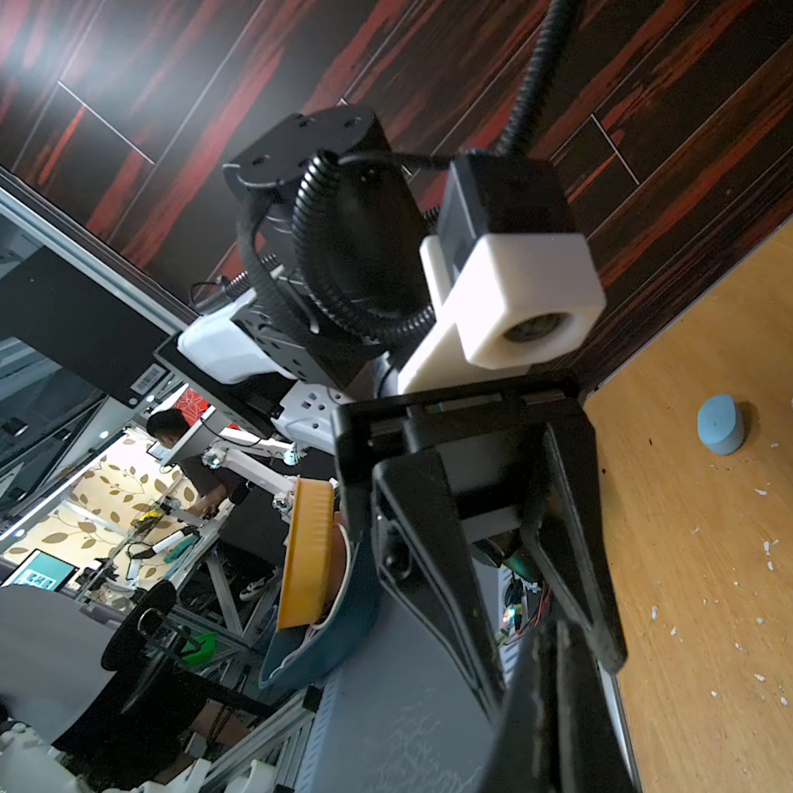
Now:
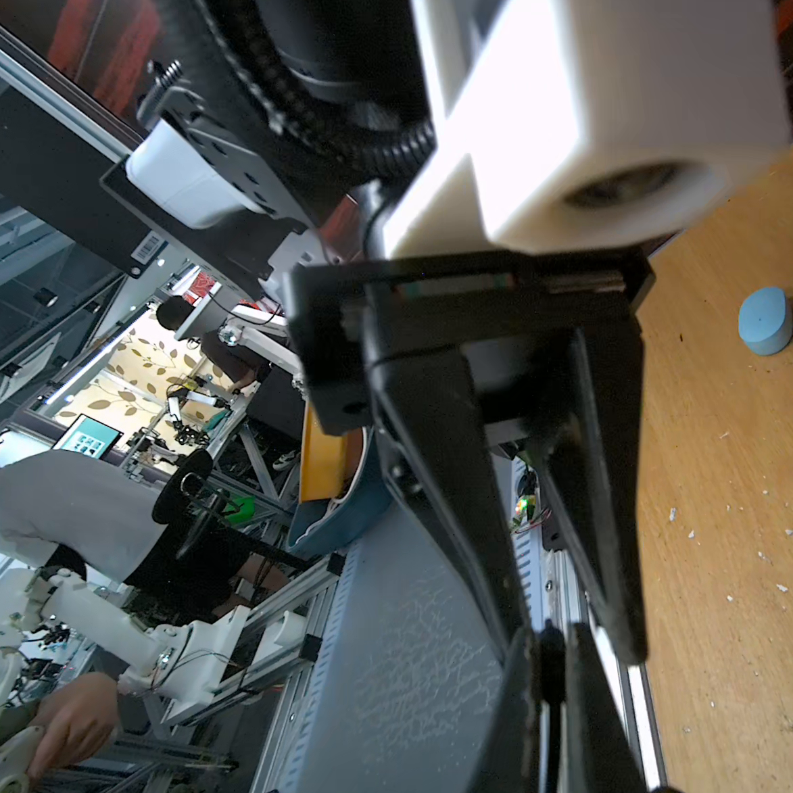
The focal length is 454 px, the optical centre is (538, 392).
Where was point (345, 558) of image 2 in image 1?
[323, 691]
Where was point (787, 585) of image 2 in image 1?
[764, 674]
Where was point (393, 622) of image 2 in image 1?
[375, 760]
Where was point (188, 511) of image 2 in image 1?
[142, 653]
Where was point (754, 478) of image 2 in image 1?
[725, 571]
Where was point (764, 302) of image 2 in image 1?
[717, 408]
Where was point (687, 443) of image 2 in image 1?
[663, 541]
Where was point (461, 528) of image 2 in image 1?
[463, 609]
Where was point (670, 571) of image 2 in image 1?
[656, 671]
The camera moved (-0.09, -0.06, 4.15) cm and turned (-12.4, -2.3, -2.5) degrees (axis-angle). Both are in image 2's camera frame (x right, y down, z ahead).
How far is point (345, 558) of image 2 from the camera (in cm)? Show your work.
Same point in image 1: (323, 691)
Lens distortion: small, but non-square pixels can throw off triangulation
Depth by eye ~ 75.5 cm
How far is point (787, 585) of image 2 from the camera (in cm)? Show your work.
Same point in image 1: (764, 674)
Lens distortion: small, but non-square pixels can throw off triangulation
Depth by eye ~ 29.3 cm
